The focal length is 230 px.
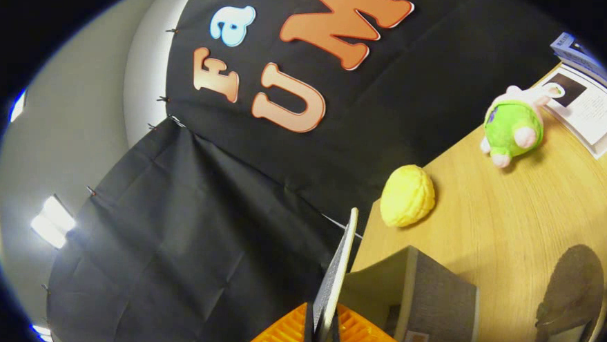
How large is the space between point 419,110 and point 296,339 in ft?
2.274

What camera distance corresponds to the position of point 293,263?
890 millimetres

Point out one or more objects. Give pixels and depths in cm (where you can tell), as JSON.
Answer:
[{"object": "yellow knobbly ball", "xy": [407, 195], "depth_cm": 46.4}, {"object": "green plush toy", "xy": [513, 126]}, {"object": "wooden table", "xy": [496, 229], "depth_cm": 25.7}, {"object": "box lid", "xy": [338, 270]}, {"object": "storage box", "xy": [427, 298], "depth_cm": 16.7}]

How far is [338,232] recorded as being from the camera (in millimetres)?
985

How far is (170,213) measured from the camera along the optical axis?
0.912 m

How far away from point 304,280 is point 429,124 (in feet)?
2.743

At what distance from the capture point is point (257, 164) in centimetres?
113.0

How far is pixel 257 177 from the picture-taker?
1.059 m

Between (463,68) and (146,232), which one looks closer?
(463,68)

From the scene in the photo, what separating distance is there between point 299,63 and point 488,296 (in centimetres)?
83.2

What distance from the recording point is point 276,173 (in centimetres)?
110.6

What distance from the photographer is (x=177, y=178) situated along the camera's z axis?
1.023m

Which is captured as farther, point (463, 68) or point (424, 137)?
point (424, 137)

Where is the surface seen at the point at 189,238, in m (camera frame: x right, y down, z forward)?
(-0.502, 0.310, 0.852)

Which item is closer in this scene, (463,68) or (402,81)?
(463,68)

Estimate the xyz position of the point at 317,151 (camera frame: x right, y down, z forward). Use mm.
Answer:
(54, -90, 906)

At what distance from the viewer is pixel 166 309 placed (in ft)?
2.097

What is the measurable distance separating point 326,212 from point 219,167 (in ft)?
1.960
